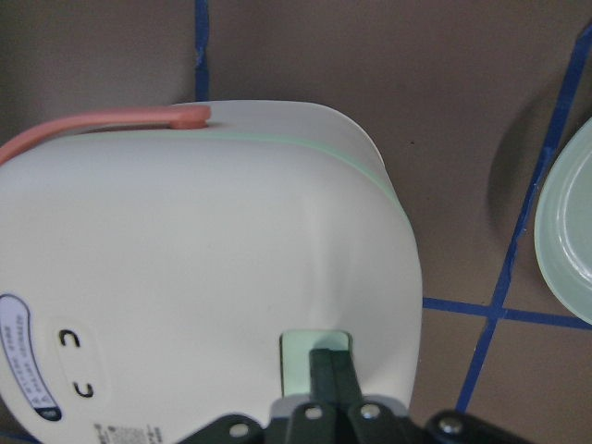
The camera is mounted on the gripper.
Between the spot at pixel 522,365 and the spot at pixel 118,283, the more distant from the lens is the spot at pixel 522,365.
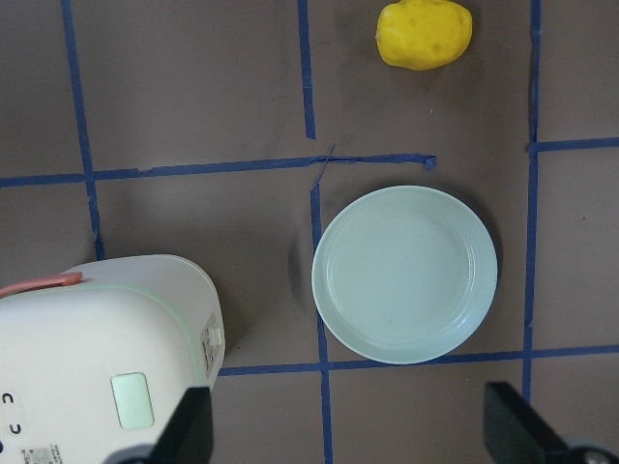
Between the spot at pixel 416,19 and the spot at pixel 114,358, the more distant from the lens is the spot at pixel 416,19.
